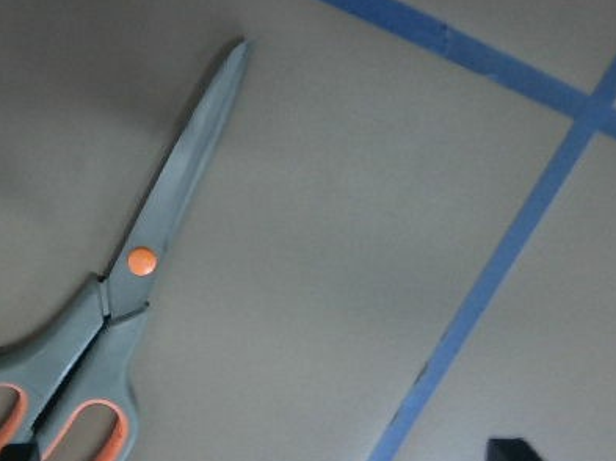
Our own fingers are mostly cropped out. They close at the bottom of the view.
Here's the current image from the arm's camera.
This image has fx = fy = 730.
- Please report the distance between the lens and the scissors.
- The scissors sit about 10.1 inches away.
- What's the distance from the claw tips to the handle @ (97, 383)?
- About 4.4 inches.
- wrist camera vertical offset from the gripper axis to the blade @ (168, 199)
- Should be 1.9 inches up.
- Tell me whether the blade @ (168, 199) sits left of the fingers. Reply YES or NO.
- YES
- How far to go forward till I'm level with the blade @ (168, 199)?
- 3.5 inches along the approach axis.
